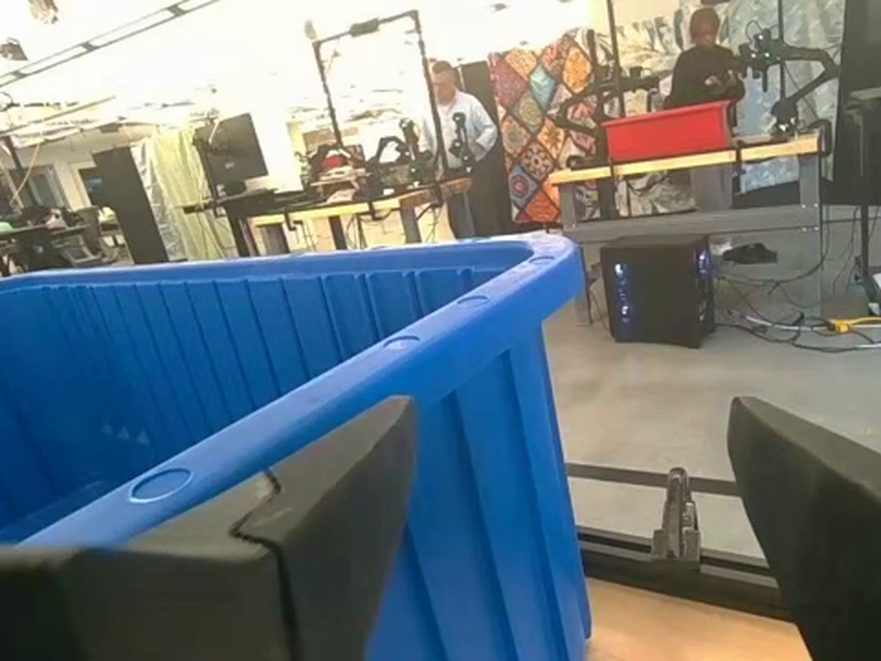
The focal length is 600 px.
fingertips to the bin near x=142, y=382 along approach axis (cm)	27.7
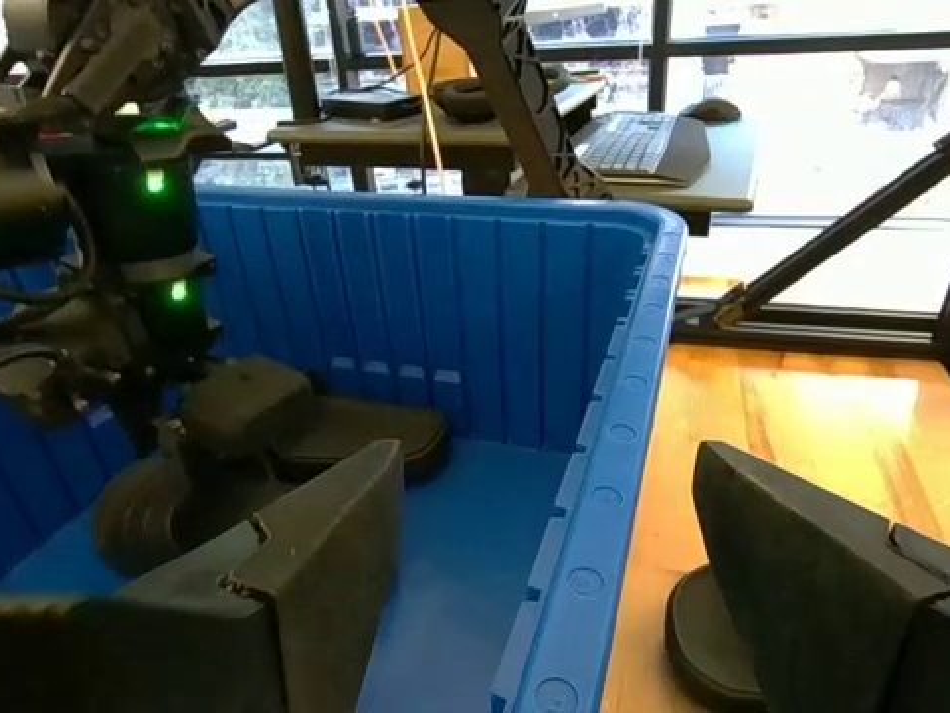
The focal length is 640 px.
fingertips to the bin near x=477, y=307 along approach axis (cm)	27.2
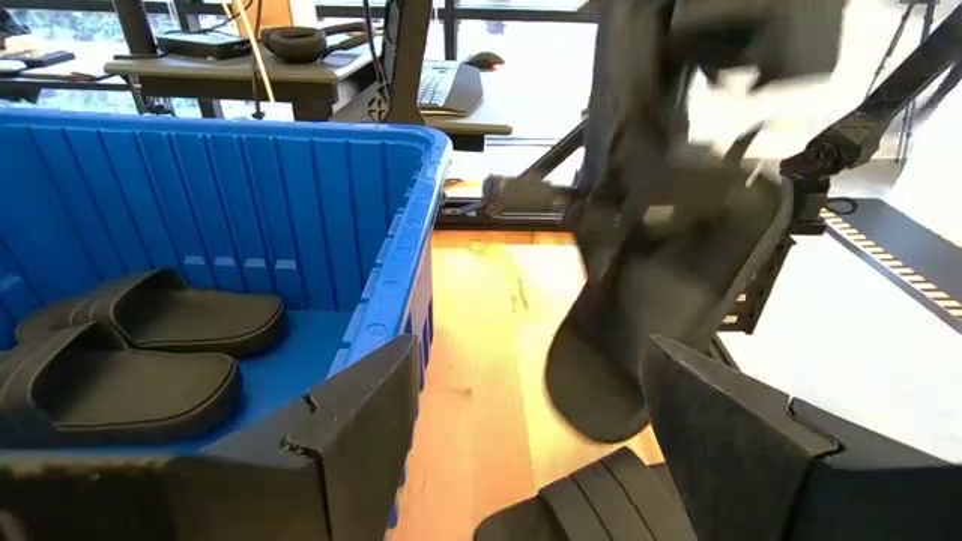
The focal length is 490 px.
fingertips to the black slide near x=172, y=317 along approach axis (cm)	25.4
